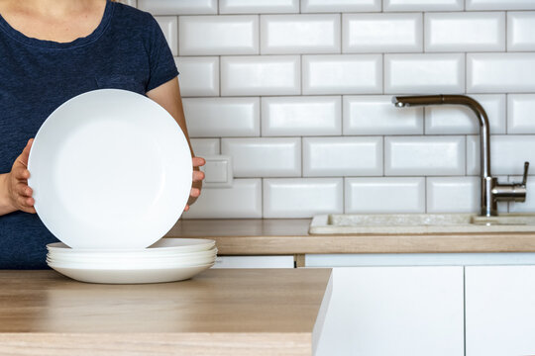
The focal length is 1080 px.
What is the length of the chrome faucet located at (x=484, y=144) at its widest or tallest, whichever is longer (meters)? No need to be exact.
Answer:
~0.3 m.
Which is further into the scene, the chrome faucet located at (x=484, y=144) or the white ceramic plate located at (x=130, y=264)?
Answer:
The chrome faucet.
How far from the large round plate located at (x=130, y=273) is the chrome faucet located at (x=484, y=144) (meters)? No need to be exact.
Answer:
~1.3 m.
